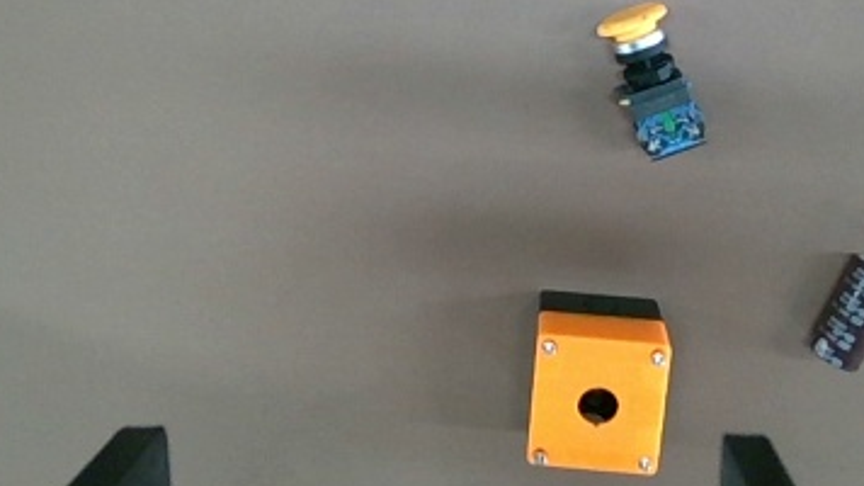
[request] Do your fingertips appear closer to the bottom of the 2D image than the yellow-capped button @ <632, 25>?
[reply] yes
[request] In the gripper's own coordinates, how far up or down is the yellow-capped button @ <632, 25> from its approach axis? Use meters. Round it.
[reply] up by 0.07
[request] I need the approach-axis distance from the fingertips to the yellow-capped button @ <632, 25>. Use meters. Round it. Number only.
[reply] 0.34
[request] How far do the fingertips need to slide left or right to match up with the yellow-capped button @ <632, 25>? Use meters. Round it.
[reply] right by 0.08
